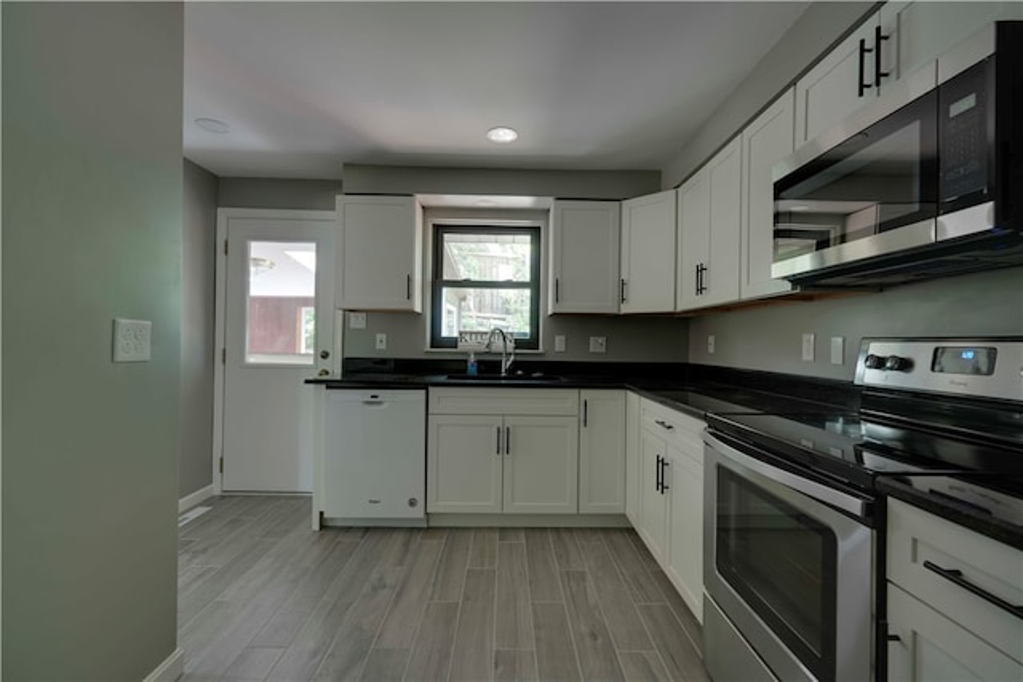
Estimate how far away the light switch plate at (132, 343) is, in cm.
125.8
